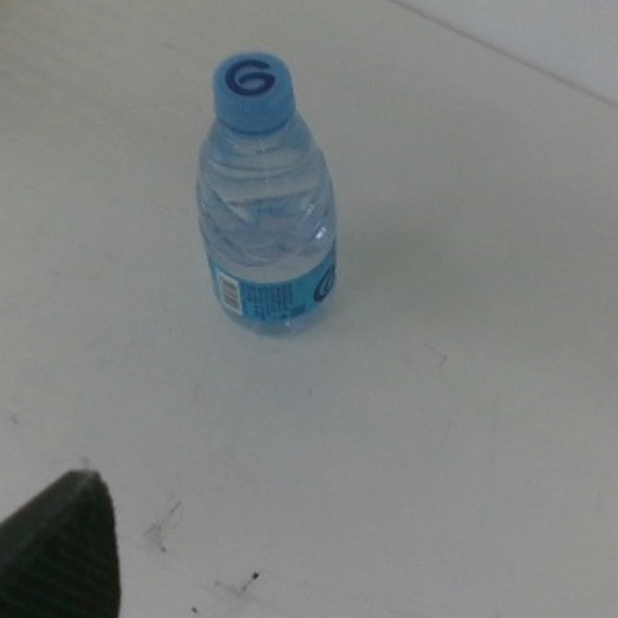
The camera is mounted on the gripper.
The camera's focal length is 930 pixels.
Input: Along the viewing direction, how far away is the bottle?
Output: That's 0.393 meters.
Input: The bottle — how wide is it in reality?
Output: About 0.060 meters.
